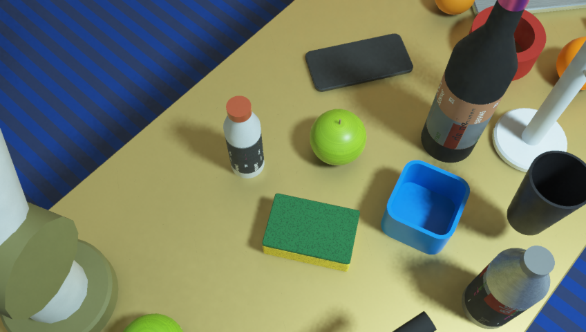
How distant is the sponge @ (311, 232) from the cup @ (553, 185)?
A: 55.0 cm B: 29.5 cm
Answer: B
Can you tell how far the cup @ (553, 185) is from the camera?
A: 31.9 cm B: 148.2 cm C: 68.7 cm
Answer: C
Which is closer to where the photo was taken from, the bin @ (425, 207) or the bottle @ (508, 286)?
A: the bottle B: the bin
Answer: A
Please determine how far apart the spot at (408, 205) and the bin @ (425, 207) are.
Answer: 2.2 cm.
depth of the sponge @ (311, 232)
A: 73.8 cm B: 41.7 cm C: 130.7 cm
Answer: A
